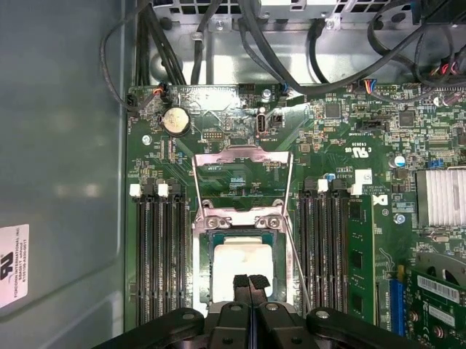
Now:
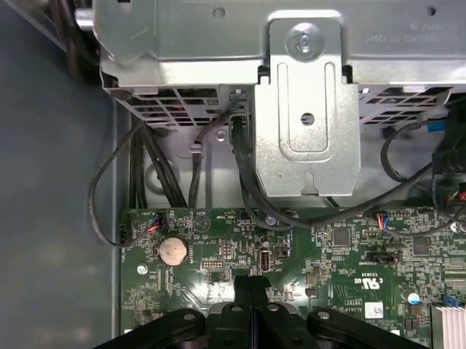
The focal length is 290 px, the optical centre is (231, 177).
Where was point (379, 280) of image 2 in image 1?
[368, 149]
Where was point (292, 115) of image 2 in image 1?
out of view
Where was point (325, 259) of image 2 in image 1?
[317, 130]
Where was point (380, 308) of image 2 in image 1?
[369, 175]
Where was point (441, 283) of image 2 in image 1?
[425, 152]
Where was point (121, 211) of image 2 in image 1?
[128, 87]
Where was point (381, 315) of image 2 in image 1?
[370, 182]
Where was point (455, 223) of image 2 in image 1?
[438, 98]
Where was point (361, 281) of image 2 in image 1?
[351, 150]
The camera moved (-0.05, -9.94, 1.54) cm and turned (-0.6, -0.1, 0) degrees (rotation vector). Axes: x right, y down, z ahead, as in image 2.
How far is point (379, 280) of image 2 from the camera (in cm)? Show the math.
In image 1: (368, 149)
Lens distortion: small
Without the rotation = (368, 149) rotated by (0.6, 0.1, 0) degrees = (369, 146)
Disparity in y = 146 - 280 = -134 px
Pixels from centre = 146 - 177 = -31 px
Depth = (focal length * move down - pixels from centre * move ahead) / disparity = (290 * (-9.94) - (-31) * 1.54) / (-134) = (-2882.6 - (-47.74)) / (-134) = -2834.86 / (-134) = 21.2 cm
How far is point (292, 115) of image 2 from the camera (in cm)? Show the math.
In image 1: out of view, so can't triangulate
Estimated depth ≈ 13.3 cm
